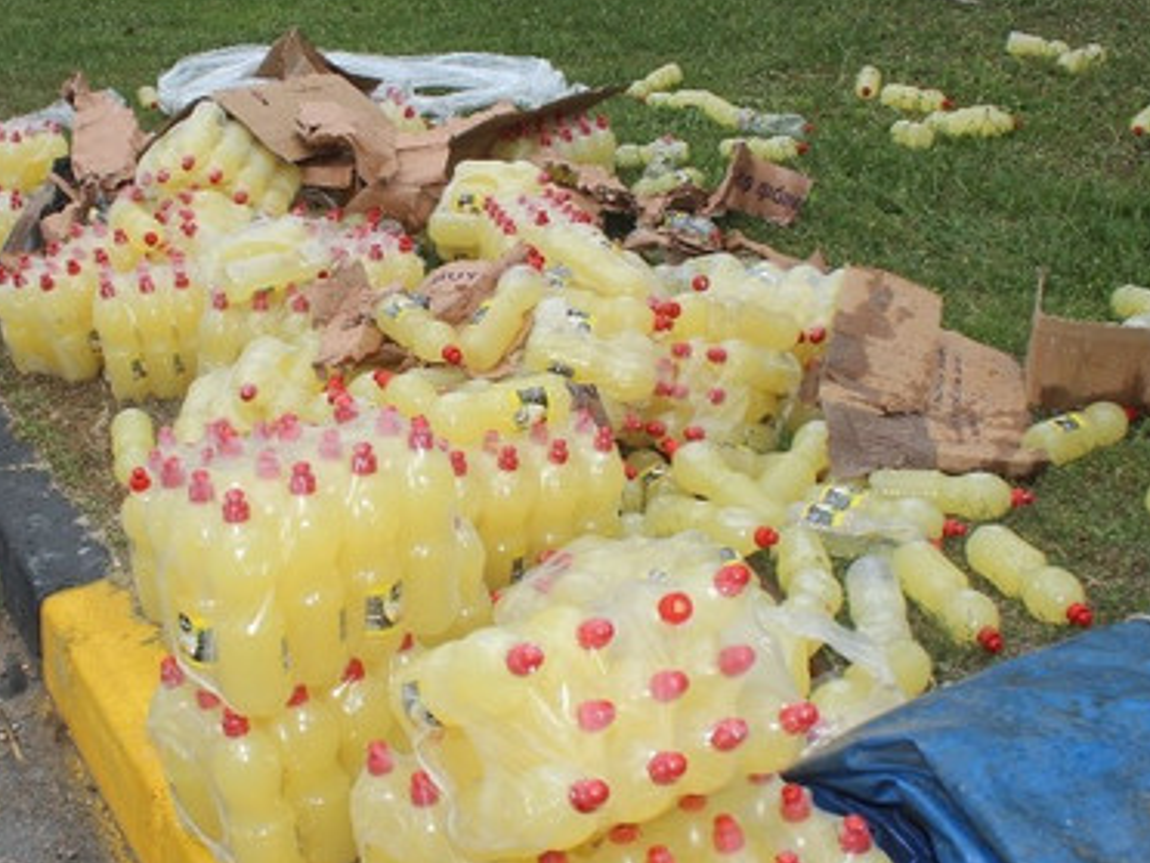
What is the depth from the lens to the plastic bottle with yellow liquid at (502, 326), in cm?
416.0
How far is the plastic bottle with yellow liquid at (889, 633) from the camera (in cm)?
329.9
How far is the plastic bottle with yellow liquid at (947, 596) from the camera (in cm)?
336.7
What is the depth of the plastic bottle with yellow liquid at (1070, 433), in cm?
391.2
